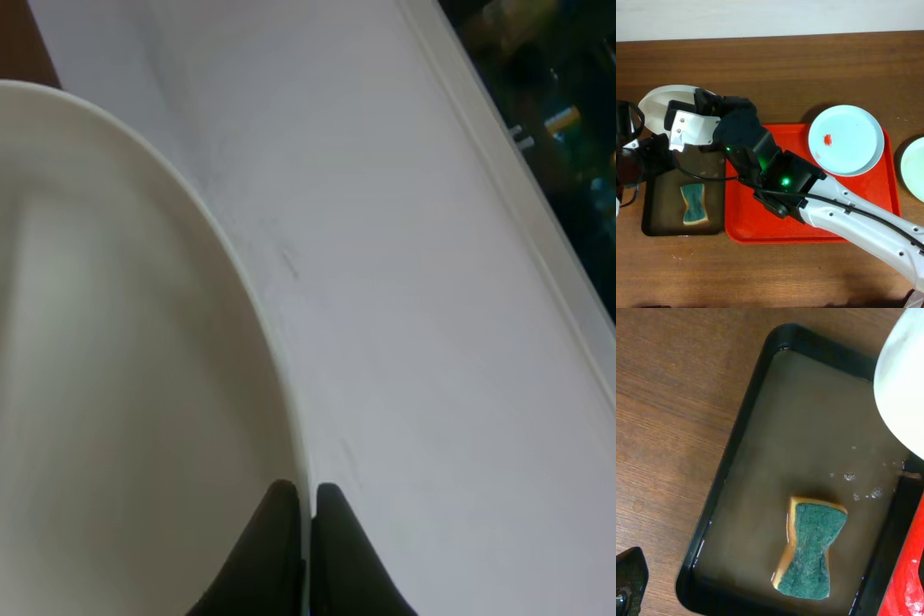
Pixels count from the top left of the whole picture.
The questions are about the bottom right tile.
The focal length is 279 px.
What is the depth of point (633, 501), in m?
0.271
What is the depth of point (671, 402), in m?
0.273
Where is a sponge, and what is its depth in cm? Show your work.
Pixel: (810, 543)
Edges: (798, 597), (820, 500)
Size in pixels = √((820 - 798)² + (597 - 500)²) = 99 px
Physical size ≈ 9.4 cm
Depth = focal length × physical size / size in pixels = 279 × 9.4 / 99 = 26.5 cm
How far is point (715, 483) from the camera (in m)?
0.256
